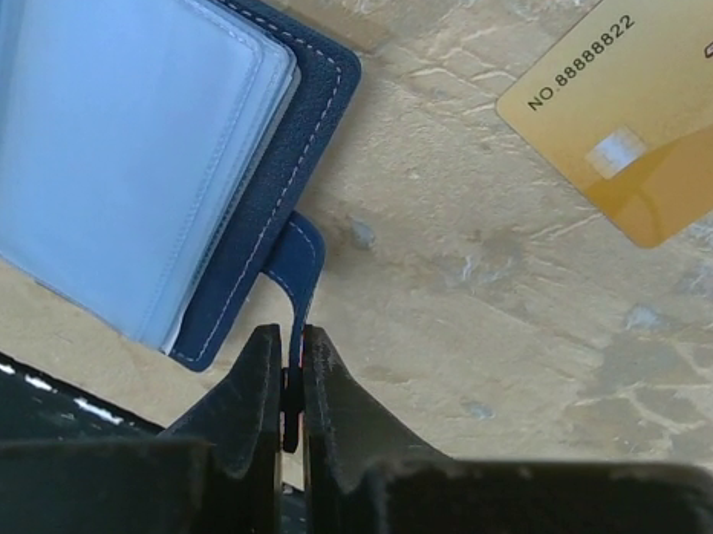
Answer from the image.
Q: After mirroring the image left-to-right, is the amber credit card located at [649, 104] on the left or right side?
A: Left.
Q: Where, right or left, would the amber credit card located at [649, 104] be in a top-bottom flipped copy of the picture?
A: Right.
